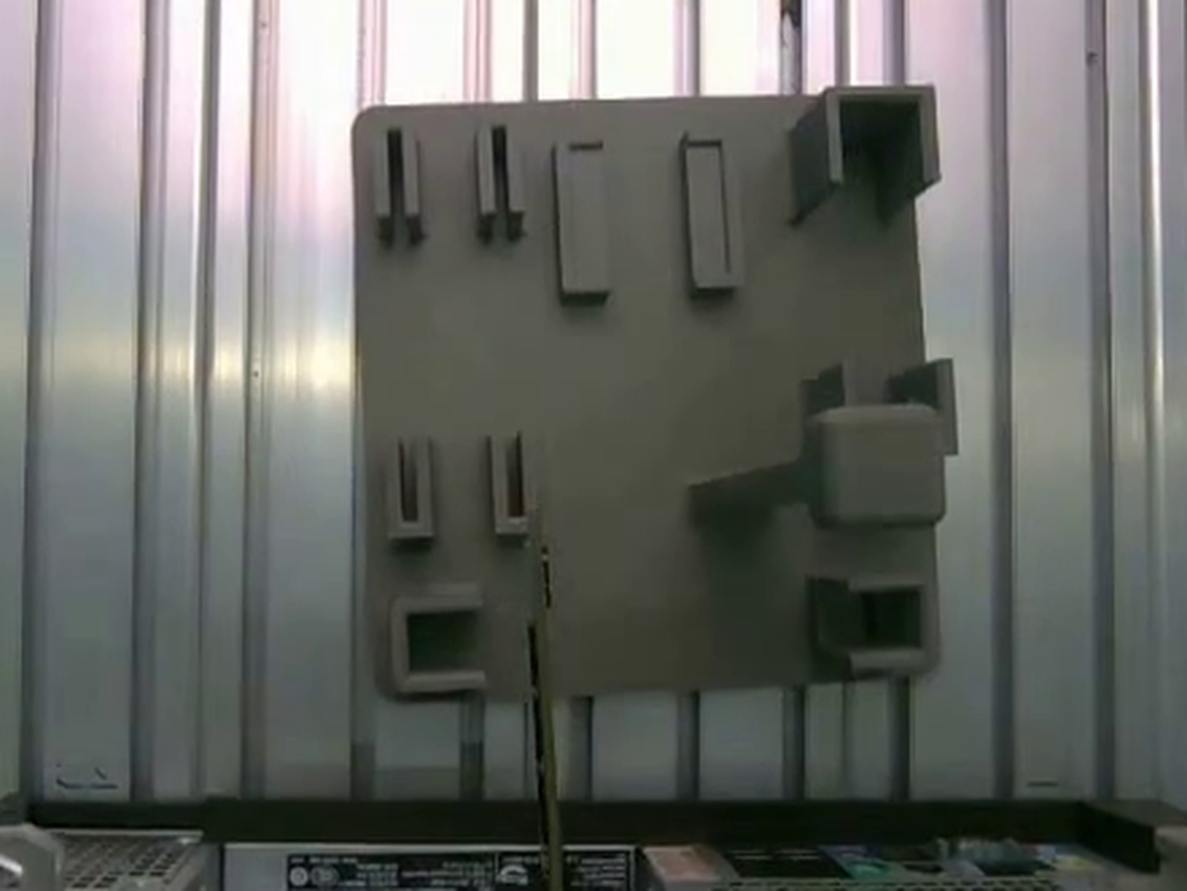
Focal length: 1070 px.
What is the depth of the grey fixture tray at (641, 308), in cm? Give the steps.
Real size ≈ 20.3 cm
Opposite edges: (362, 406), (951, 382)
Size in pixels = √((951 - 362)² + (406 - 382)²) = 589 px
Distance from the camera = focal length · real size / size in pixels = 1070 · 20.3 / 589 = 36.9 cm
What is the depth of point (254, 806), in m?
0.369
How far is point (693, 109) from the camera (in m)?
0.392
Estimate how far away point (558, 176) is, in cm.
38.0
